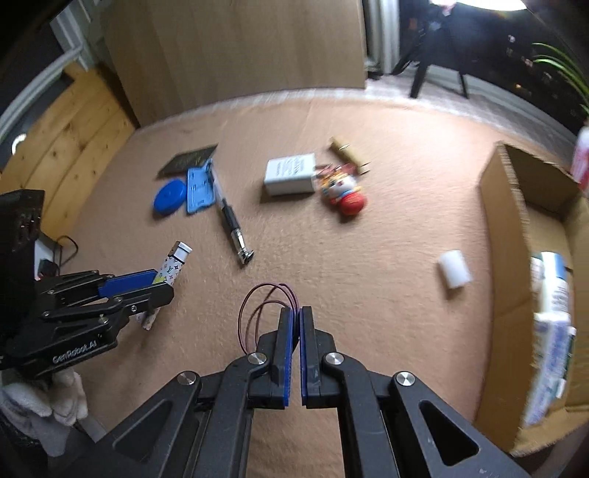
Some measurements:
- camera to the wooden clothespin near (346, 150) distance pls
In cm, please.
= 21.8
- Estimate depth: the small white cylinder near (454, 274). In cm, please.
= 14.6
- What's the distance to the point at (139, 348) from the camera position in cm?
= 18.3
- Which object lies further away from the lens, the point at (160, 89) or the point at (285, 449)?
= point at (160, 89)
- Compute the depth of the point at (212, 357) in camera coordinates. In cm, please.
= 16.9
- how far away is the point at (381, 250) from the camera in this shot
In cm, please.
= 17.9
